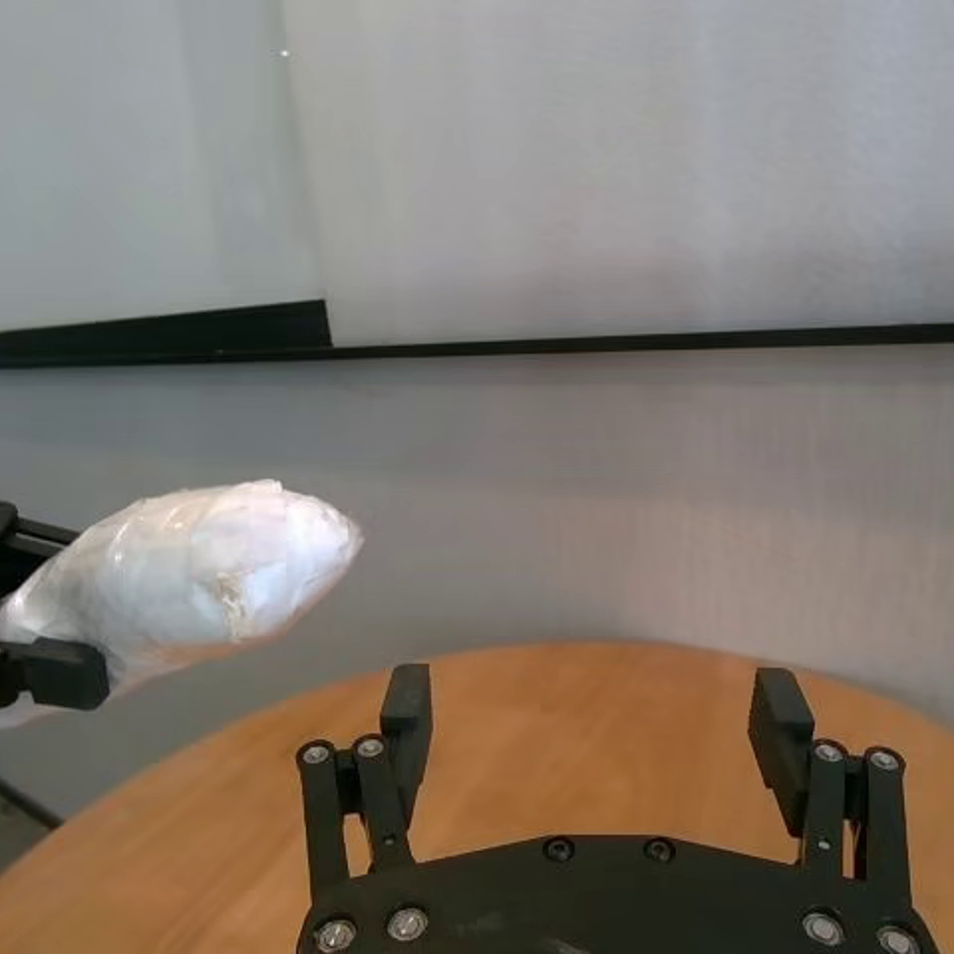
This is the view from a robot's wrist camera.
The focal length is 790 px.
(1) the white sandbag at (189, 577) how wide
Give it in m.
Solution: Best guess: 0.044 metres.
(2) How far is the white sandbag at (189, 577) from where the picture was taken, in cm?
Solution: About 18.4 centimetres from the camera.
